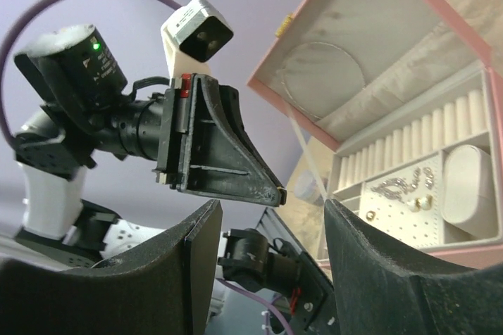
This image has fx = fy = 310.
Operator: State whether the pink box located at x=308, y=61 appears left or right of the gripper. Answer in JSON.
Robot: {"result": "right"}
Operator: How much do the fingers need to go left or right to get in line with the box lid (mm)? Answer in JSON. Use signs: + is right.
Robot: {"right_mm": 99}
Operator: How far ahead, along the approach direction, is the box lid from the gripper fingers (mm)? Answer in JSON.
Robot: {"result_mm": 238}
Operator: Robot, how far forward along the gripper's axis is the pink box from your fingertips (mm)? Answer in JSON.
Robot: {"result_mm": 262}
